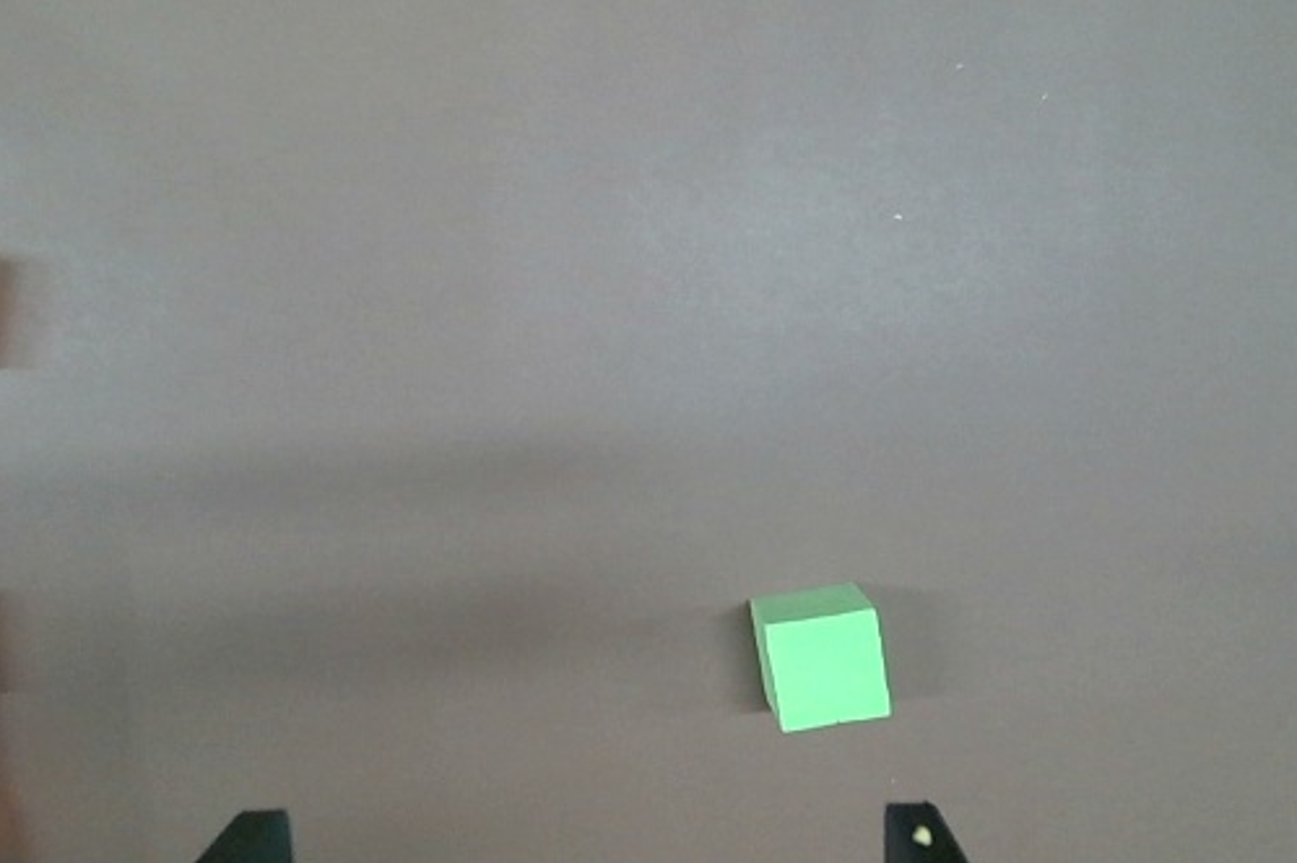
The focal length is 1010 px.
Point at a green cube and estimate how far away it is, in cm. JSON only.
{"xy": [817, 638], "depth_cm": 52.6}
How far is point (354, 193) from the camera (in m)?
0.558
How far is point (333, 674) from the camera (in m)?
0.589
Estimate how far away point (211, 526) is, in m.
0.579
